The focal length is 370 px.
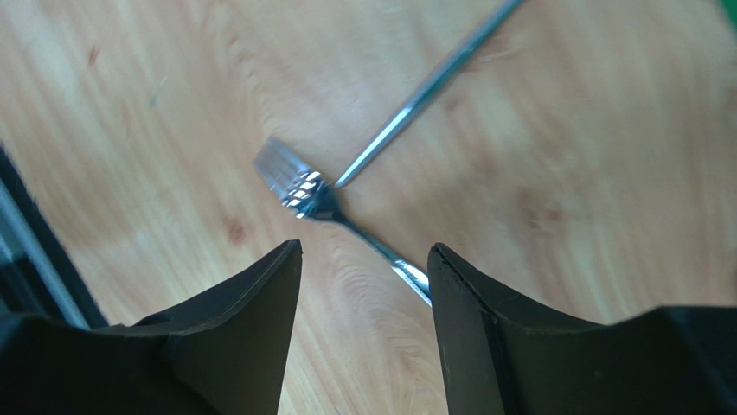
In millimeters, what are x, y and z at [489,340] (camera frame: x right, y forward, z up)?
(25, 73, -27)

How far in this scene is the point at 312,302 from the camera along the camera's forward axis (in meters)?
0.223

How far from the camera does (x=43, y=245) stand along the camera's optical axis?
0.244 metres

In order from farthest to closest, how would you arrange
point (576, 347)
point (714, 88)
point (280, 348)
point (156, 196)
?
point (156, 196) > point (714, 88) > point (280, 348) > point (576, 347)

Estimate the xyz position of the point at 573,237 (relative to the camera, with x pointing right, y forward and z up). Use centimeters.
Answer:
(11.0, 19.5, -1.7)

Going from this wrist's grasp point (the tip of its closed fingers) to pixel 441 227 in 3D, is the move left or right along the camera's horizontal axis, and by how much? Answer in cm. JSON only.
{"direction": "right", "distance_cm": 4.3}

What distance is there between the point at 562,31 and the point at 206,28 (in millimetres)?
186

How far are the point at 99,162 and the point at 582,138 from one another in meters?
0.277

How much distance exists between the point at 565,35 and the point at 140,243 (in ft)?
0.876

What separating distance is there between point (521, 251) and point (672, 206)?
2.99 inches

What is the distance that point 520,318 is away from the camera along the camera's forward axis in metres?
0.071

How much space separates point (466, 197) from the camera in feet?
0.654

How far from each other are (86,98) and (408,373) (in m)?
0.254

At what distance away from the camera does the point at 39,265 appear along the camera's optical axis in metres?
0.248

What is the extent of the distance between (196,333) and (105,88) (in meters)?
0.222

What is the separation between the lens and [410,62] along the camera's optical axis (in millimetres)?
192

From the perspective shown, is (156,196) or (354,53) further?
(156,196)

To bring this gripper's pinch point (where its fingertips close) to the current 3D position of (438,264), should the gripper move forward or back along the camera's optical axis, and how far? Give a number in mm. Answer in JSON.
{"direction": "back", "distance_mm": 26}

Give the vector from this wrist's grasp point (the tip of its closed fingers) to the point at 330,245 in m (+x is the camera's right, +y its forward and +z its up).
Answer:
(-0.018, 0.066, -0.006)

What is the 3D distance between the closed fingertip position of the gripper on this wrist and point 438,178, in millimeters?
72

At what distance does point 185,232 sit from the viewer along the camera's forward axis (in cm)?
22.7

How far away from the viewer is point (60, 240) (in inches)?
9.52

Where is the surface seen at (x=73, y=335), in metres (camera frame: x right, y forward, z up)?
(-0.031, 0.039, -0.014)

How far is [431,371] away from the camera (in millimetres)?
219

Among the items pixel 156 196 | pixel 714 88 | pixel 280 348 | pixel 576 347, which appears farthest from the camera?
pixel 156 196

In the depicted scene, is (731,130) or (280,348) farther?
(731,130)
